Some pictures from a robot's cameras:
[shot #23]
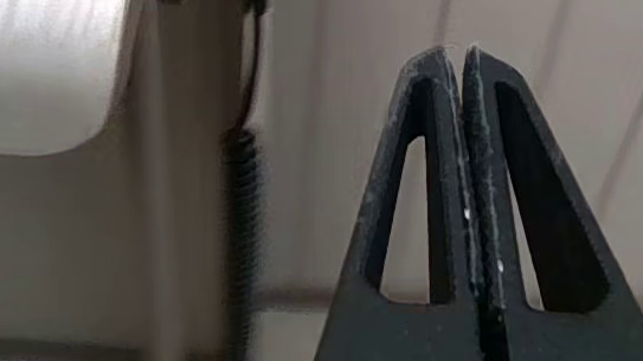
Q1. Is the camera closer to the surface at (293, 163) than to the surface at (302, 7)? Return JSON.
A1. {"value": false}

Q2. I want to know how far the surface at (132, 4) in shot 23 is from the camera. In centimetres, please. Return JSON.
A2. {"value_cm": 26.6}

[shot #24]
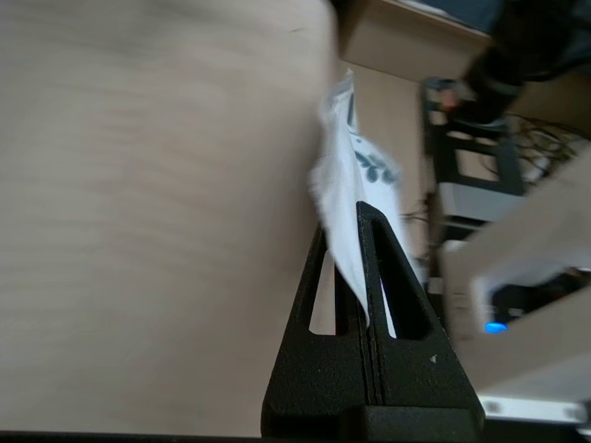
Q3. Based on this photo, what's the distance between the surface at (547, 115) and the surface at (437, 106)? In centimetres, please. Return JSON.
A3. {"value_cm": 151.6}

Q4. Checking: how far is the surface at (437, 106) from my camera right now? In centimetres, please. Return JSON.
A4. {"value_cm": 61.2}

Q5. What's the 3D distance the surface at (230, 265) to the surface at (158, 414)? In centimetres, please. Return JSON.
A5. {"value_cm": 7.8}

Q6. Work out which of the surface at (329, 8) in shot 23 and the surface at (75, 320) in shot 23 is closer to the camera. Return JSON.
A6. {"value": "surface at (329, 8) in shot 23"}

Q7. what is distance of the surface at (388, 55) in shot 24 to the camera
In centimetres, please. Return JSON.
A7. {"value_cm": 158.9}

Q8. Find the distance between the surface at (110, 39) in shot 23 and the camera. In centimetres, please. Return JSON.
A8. {"value_cm": 26.4}

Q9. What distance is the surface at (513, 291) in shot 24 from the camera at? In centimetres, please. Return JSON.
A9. {"value_cm": 48.2}

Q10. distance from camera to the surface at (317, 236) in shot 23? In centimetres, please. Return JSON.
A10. {"value_cm": 98.2}

